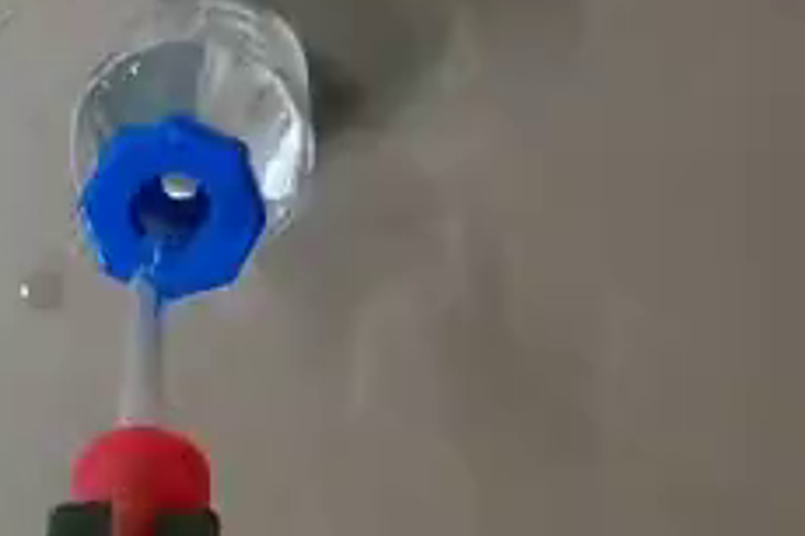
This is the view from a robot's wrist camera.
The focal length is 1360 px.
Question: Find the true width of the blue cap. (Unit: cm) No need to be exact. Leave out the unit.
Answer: 3

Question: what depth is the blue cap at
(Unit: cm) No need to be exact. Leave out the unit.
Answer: 27

